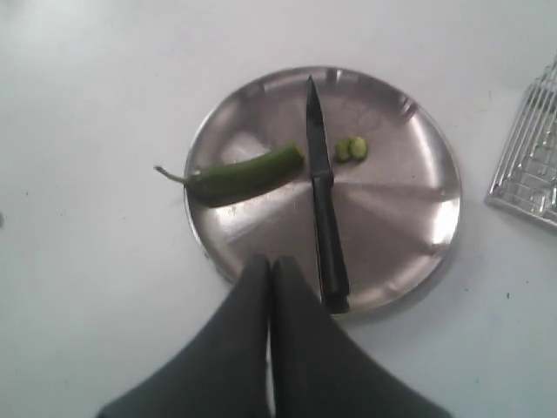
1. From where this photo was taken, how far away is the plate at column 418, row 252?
38.4 cm
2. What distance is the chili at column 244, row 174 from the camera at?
42.0 cm
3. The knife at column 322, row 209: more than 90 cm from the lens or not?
nope
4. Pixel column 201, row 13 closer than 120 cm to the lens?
yep
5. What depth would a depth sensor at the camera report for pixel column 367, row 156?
43.3 cm
